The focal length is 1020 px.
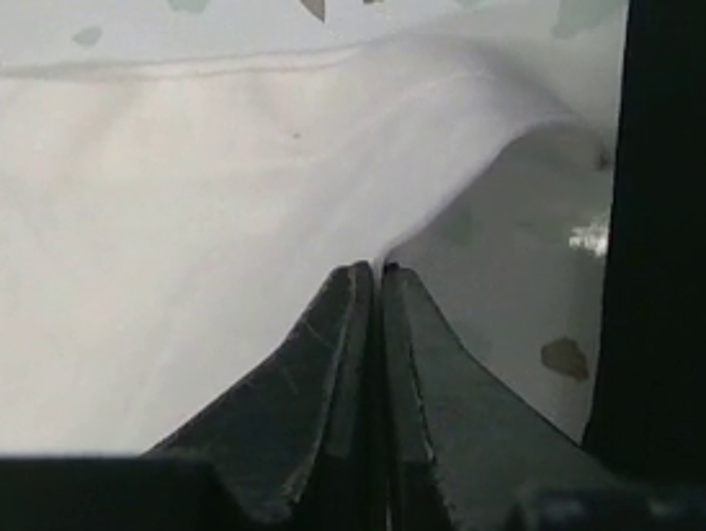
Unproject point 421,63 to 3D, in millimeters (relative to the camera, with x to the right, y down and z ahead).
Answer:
(16, -47, 231)

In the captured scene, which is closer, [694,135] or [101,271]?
[694,135]

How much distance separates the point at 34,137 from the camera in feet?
0.886

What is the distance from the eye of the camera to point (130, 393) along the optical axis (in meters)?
0.261

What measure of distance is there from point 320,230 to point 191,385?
5.2 centimetres

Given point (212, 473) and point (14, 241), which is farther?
point (14, 241)

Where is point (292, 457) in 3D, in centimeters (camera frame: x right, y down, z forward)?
(-0.5, 1.5, 8.1)

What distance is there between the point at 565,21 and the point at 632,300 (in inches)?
2.65

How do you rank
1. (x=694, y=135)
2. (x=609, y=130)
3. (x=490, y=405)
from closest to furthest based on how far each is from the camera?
(x=490, y=405)
(x=694, y=135)
(x=609, y=130)

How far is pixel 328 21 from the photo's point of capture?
24.2cm

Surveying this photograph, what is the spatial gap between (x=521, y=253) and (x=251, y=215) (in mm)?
66

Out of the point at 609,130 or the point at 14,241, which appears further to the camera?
the point at 14,241

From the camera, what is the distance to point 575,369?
0.225m

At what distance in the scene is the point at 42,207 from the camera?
27.0 centimetres

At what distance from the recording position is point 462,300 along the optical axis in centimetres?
23.3

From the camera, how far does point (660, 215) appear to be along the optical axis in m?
0.192

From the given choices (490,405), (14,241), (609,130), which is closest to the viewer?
(490,405)

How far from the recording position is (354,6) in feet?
0.787

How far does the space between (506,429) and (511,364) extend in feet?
0.474

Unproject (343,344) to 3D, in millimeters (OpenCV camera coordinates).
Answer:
(-1, 8, 110)

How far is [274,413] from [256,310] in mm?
155

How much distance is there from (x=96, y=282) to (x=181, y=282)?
1.00 inches

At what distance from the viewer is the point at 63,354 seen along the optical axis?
0.268m
